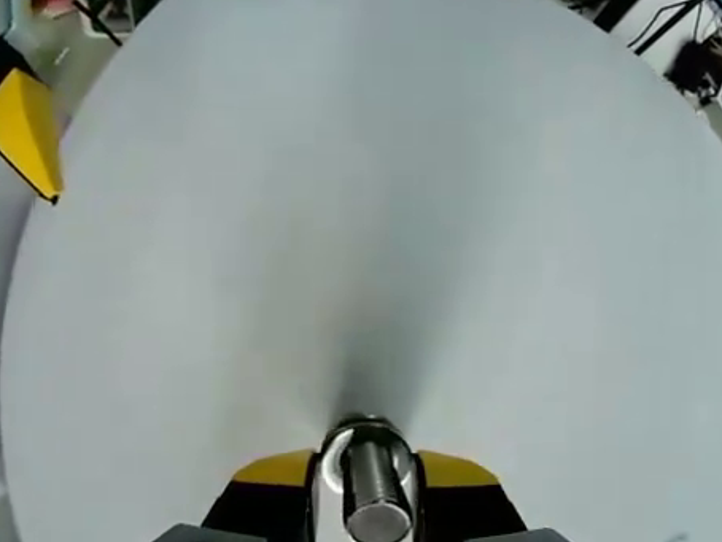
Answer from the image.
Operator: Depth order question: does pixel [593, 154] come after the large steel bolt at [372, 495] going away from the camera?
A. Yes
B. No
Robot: A
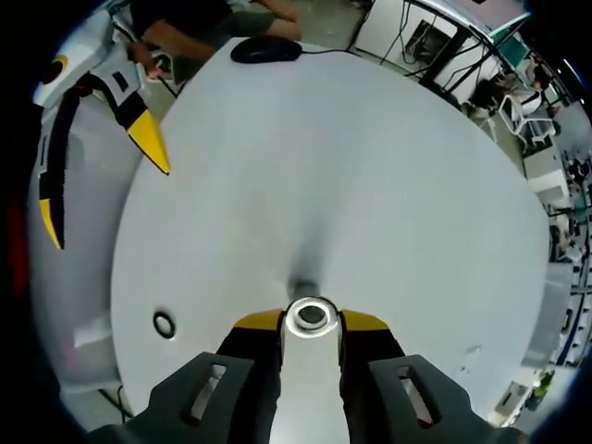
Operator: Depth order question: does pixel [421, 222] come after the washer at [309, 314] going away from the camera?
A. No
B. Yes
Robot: B
